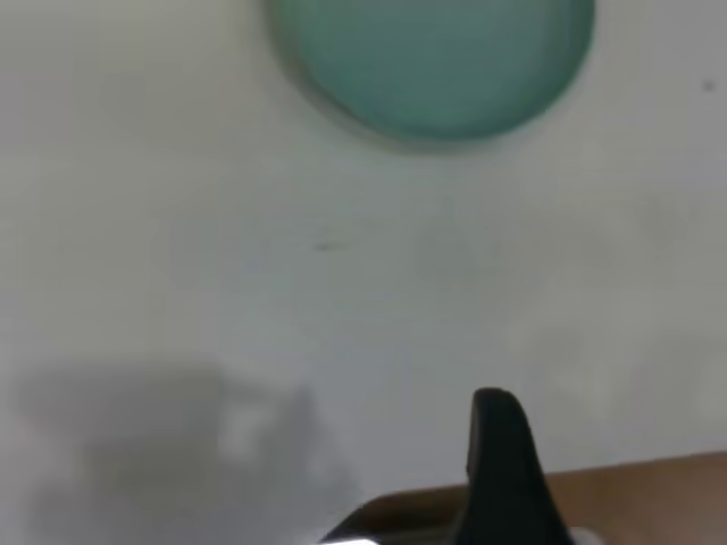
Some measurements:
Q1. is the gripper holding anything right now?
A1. no, it doesn't look like the gripper is holding anything.

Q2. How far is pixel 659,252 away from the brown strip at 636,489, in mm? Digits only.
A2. 147

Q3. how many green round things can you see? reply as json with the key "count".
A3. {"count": 1}

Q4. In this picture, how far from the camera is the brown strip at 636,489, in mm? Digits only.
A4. 421

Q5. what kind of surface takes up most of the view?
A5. a smooth whitish surface

